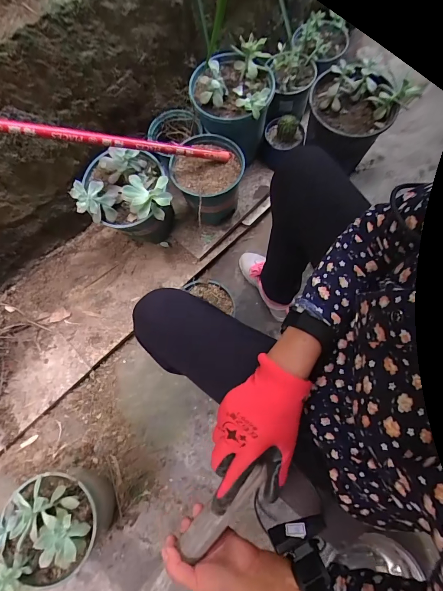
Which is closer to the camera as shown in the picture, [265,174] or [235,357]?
[235,357]

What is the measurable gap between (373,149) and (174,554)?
3.489 ft

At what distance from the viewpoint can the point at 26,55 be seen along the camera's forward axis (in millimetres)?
603

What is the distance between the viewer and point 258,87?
796 mm

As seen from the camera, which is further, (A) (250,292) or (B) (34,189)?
(A) (250,292)

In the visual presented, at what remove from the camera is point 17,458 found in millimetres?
849

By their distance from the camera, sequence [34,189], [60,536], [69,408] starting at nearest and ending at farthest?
[60,536], [34,189], [69,408]

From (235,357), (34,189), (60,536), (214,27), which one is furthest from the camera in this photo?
(34,189)

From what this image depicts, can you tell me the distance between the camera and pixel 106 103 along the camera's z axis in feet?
2.43

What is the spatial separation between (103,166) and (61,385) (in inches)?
22.17

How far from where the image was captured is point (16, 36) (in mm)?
585

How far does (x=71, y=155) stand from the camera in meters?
0.80

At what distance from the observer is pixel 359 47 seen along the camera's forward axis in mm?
1229

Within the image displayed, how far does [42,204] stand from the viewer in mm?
836

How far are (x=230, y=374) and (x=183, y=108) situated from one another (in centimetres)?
70.1

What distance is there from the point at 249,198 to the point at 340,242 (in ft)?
1.91

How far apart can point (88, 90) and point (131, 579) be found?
1.06 metres

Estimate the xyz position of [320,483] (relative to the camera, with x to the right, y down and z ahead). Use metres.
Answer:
(0.140, 0.264, 0.469)

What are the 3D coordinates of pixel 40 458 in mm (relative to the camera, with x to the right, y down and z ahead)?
(-454, 409, 839)

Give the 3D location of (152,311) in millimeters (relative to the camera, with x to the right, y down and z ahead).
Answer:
(-107, 25, 517)

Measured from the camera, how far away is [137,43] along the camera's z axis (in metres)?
0.67

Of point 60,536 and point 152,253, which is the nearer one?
point 60,536

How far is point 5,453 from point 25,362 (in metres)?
0.23
